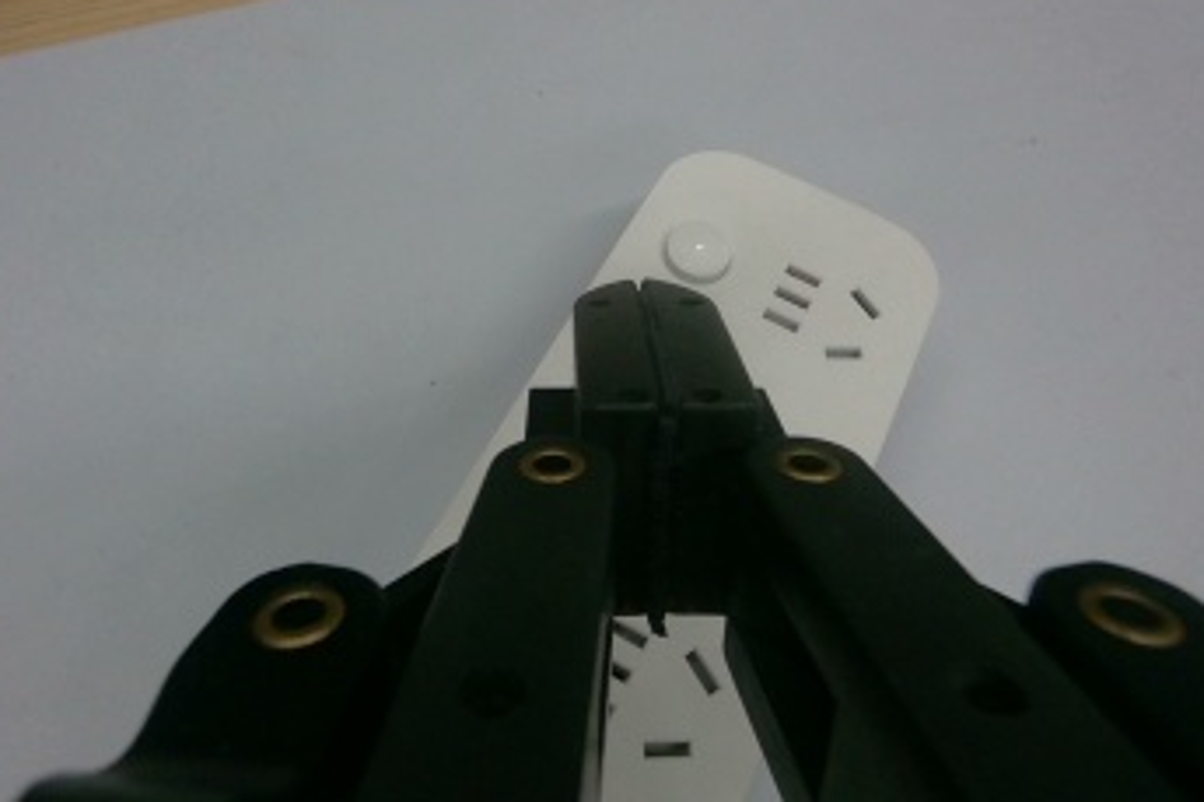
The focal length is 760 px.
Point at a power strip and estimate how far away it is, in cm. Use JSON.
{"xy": [817, 281], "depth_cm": 16.5}
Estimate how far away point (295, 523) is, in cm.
16.7
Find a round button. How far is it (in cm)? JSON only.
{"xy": [694, 250], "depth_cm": 16.6}
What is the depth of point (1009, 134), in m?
0.23
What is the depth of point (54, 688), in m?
0.15
